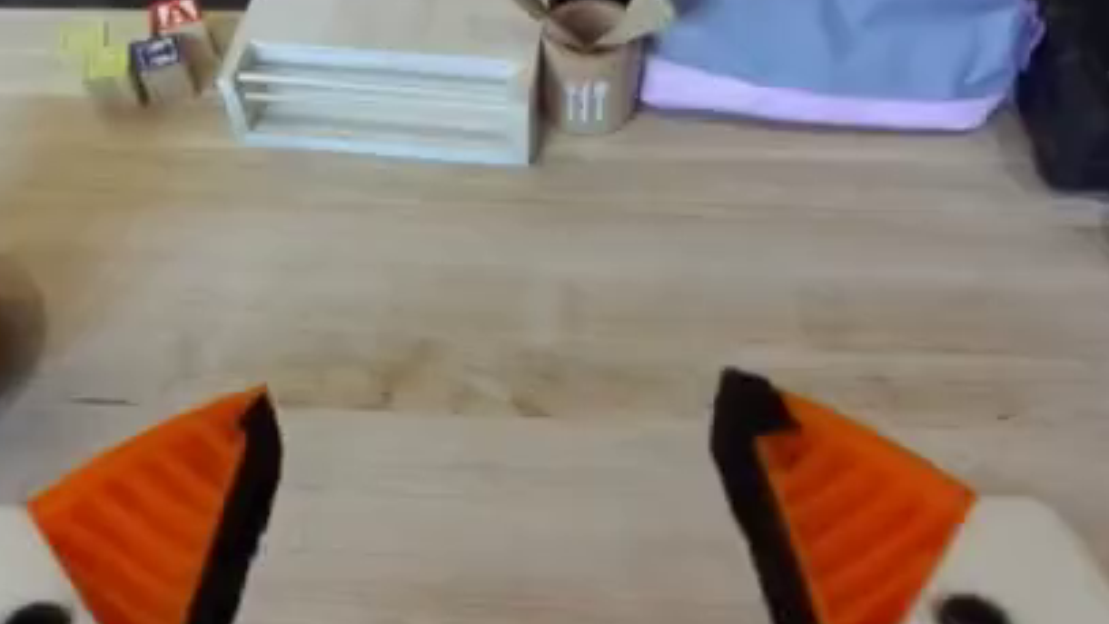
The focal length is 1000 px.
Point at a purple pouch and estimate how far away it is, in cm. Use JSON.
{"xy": [865, 34], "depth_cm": 59.2}
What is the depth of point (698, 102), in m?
0.634
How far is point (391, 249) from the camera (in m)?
0.594
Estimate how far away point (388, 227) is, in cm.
60.4
